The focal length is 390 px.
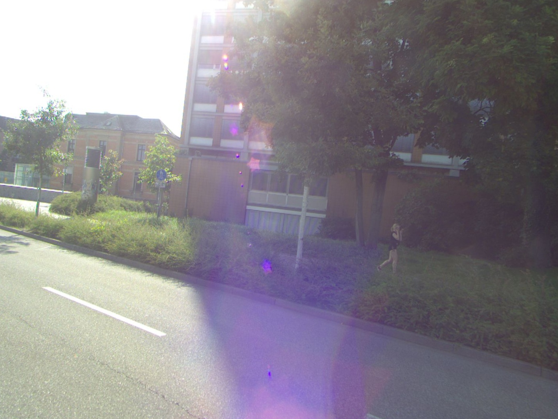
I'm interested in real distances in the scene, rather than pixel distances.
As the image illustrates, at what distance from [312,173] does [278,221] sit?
20.6 m

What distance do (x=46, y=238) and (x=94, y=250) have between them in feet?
9.11

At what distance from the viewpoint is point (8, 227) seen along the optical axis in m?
13.6

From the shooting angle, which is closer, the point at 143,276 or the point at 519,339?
the point at 519,339

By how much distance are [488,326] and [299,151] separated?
4421 millimetres

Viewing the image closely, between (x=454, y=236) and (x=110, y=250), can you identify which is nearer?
(x=110, y=250)

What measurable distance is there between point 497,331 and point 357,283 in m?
2.16

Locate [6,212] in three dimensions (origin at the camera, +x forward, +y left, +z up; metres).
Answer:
(15.05, 11.21, -0.11)

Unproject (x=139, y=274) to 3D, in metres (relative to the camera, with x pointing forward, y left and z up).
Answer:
(8.38, 3.12, -1.40)

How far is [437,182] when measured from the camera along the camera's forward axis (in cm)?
2360

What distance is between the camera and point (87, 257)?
32.5 ft

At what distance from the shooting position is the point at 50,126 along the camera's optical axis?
43.8ft

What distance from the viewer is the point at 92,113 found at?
61.0 m

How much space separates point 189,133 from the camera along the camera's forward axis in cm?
4226

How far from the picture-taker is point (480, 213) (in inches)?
981

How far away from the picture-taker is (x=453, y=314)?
6.09 metres

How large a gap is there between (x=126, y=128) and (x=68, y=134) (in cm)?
4727

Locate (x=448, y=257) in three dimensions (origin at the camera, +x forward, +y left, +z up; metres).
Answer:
(20.04, -8.38, -2.29)

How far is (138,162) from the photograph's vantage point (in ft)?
184

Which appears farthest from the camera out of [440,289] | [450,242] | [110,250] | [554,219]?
[450,242]

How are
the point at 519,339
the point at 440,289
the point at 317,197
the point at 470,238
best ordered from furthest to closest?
1. the point at 317,197
2. the point at 470,238
3. the point at 440,289
4. the point at 519,339

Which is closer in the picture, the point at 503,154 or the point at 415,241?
the point at 503,154

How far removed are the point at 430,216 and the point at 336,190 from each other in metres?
6.25
